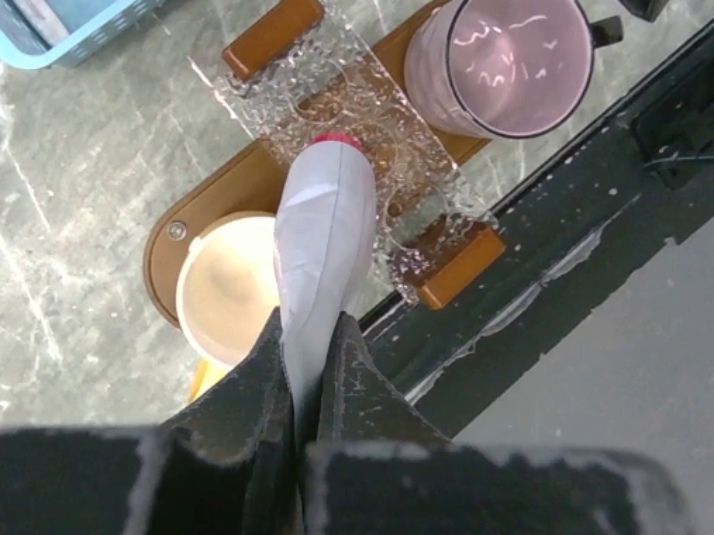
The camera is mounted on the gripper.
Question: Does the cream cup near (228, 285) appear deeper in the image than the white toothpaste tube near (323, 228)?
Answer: yes

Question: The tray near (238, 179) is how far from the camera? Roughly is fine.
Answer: 389 millimetres

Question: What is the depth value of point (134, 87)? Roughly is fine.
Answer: 389 millimetres

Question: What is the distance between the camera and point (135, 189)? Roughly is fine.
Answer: 401 millimetres

